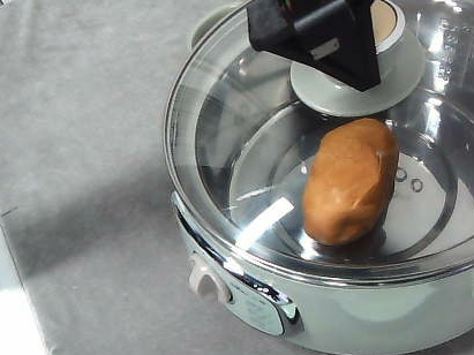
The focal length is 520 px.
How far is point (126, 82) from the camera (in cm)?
57.2
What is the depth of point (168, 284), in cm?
44.5
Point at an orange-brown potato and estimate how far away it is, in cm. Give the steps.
Location: (348, 190)
Opposite edges: (312, 169), (391, 195)
Size in pixels = sqrt((391 - 312)**2 + (195 - 169)**2) = 83 px
True size ~ 5.4 cm
Depth = focal length * true size / size in pixels = 520 * 5.4 / 83 = 33.8 cm
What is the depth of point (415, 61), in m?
0.27
